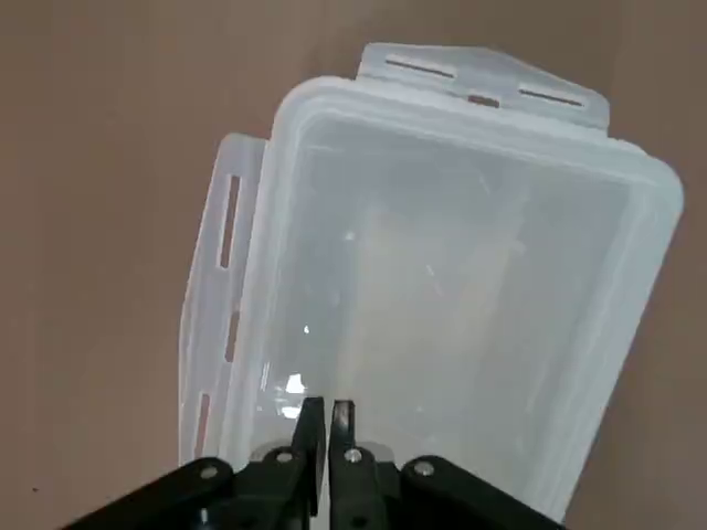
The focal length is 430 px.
### What's the distance between the lid at (464, 309) and pixel (46, 176)?
1: 13.5cm
2: 29.2cm
2

### The lid at (464, 309) — depth?
1: 29.0cm
2: 8.7cm
3: 15.9cm
1

### What's the range from the camera to pixel (219, 284)?
1: 29.4cm
2: 64.3cm
1

### From the camera's point of view, is pixel (538, 51) more than 10cm away?
1: No
2: Yes
2

### Measure the straight-line distance from pixel (538, 51) to pixel (56, 472).
1: 45.9cm
2: 77.0cm
3: 27.4cm
4: 129.0cm
1

### At what distance from the camera does pixel (518, 474) appear?
1: 19.5cm
2: 45.5cm
3: 69.4cm
4: 29.8cm
4

